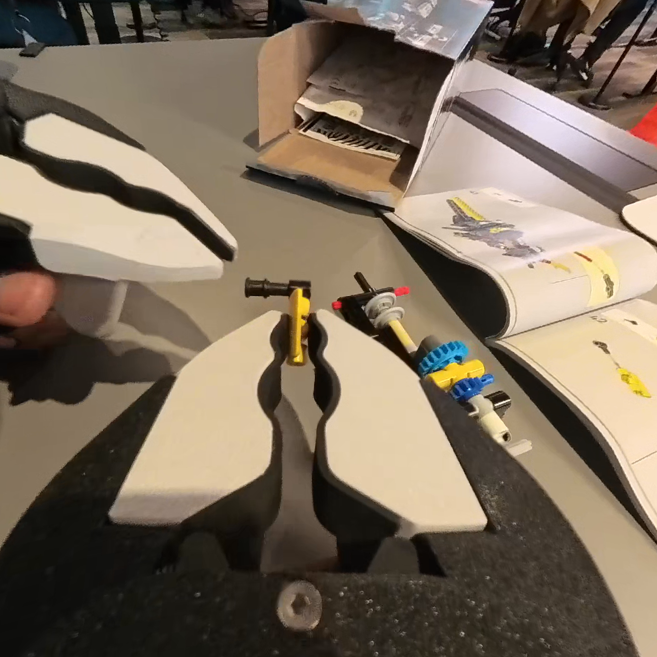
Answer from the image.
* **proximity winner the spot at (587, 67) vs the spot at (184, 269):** spot at (184, 269)
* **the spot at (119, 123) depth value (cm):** 37.5
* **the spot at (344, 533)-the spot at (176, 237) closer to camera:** spot at (344, 533)
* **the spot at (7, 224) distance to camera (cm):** 10.2
